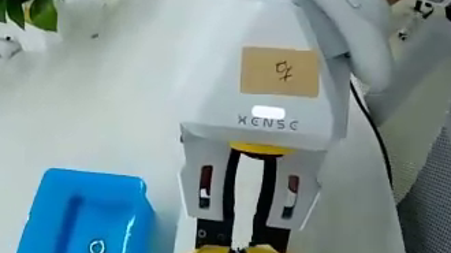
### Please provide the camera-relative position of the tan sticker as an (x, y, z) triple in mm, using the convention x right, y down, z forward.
(15, -15, 91)

